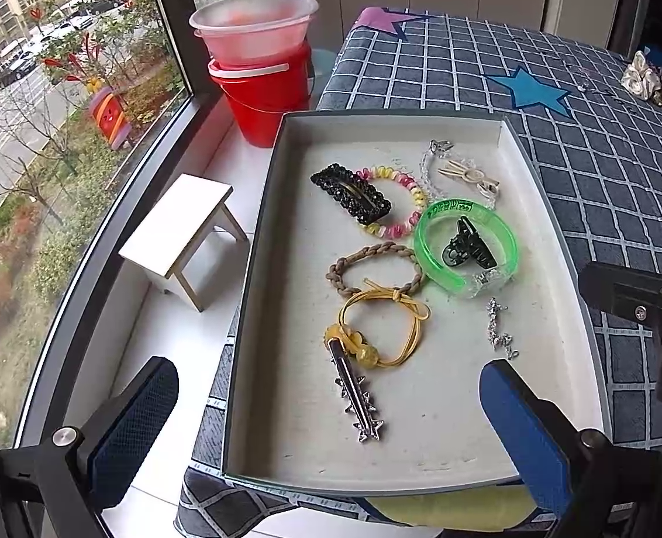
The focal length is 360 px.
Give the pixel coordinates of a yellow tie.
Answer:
(382,328)

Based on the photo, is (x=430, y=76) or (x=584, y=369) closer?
(x=584, y=369)

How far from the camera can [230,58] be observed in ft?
2.948

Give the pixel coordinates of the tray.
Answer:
(259,231)

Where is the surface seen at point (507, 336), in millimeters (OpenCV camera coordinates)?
(113, 44, 209)

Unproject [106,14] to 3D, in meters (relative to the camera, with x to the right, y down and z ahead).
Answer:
(-0.587, -0.656, 0.627)

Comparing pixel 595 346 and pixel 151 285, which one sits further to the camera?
pixel 151 285

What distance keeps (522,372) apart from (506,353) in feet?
0.054

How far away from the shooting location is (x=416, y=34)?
47.4cm

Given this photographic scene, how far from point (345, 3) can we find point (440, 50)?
3.541ft

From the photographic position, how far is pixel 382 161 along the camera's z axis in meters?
0.301

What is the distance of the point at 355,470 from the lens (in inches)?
6.98

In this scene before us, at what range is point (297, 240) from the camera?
0.864 feet

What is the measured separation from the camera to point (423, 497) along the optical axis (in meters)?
0.162

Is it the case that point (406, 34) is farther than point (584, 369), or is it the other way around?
point (406, 34)

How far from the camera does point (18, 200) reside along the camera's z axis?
0.536 metres

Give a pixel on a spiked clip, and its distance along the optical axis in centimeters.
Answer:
[355,398], 19.3 centimeters

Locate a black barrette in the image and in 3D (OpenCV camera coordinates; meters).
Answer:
(351, 193), at (0.015, -0.056, 0.263)

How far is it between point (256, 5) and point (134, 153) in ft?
2.150

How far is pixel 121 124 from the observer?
81.4 centimetres

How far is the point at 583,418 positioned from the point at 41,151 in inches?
37.40
